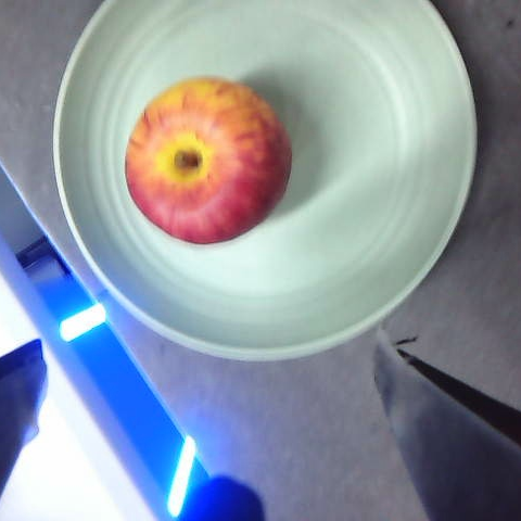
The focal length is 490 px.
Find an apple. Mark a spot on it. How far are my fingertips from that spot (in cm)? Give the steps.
Where the fingertips would meet: pixel (213, 353), depth ≈ 13.4 cm
Apple: pixel (208, 160), depth ≈ 19.6 cm
Forward = object depth - fingertip depth = 19.6 - 13.4 = 6.2 cm
Right of the fingertips ≈ -0.2 cm
Down from the fingertips ≈ -6.6 cm
Straight-line distance = √(forward² + right² + down²) = √(6.2² + (-0.2)² + (-6.6)²) = 9.1 cm
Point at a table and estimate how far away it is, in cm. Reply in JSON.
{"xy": [497, 358], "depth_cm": 25.5}
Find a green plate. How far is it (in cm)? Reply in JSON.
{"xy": [369, 262], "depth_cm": 24.9}
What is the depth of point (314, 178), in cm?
25.3
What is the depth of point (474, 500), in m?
0.080
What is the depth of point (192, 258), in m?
0.271
